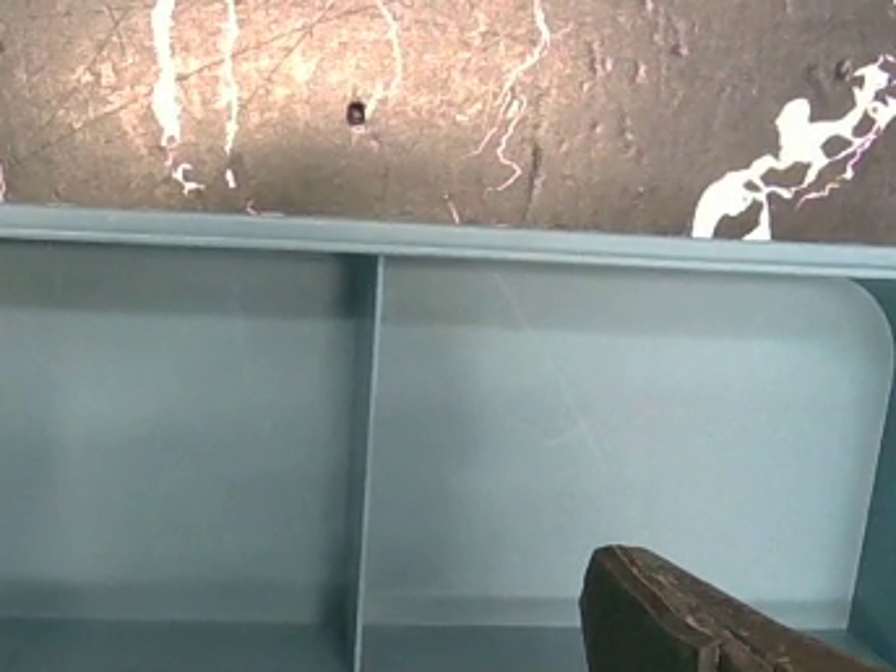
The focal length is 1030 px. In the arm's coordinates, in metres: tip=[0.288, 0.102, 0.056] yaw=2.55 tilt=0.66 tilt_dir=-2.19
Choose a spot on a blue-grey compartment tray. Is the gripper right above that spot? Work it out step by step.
Blue-grey compartment tray: pixel (287, 477)
Spot straight below the gripper: (283, 485)
Error right in the image ≈ 0.001 m
Error up in the image ≈ 0.001 m
Image right, in the arm's axes = (cos(yaw), sin(yaw)) = (cos(2.55), sin(2.55)) = (-0.830, 0.558)
Image up, in the arm's axes = (-sin(yaw), cos(yaw)) = (-0.558, -0.830)
Move = error right × image right + error up × image up = 0.001 × (-0.830, 0.558) + 0.001 × (-0.558, -0.830) = (-0.001, 0.000) m
New position = tip + move = (0.288, 0.102) + (-0.001, 0.000) = (0.287, 0.102) m
Length of the move = √((-0.001)² + 0.000²) = 0.001 m
Lined up (within 0.02 m)? 0.001 < 0.02, so yes
